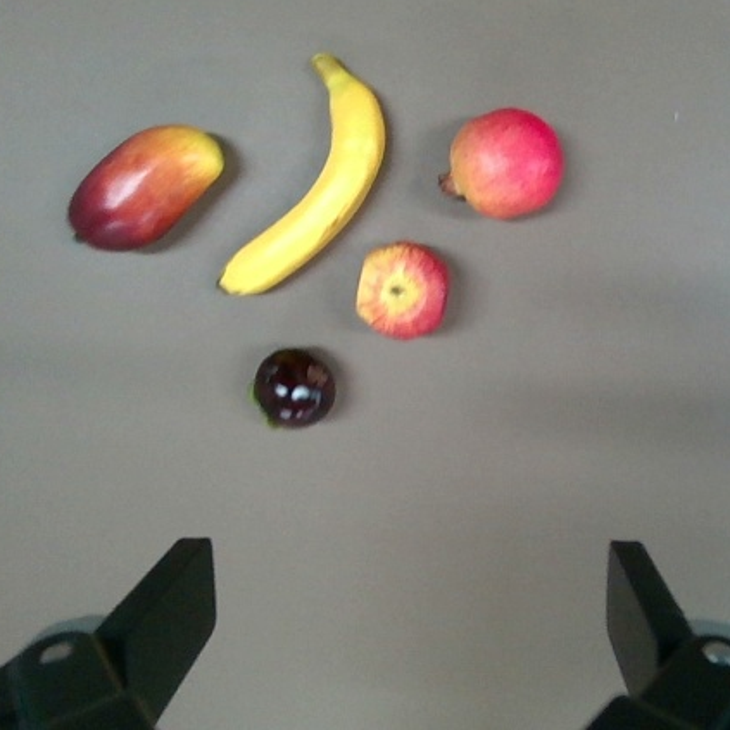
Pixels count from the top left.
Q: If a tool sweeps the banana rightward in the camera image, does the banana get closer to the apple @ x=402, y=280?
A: Yes
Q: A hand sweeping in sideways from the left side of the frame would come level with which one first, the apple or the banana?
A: The banana
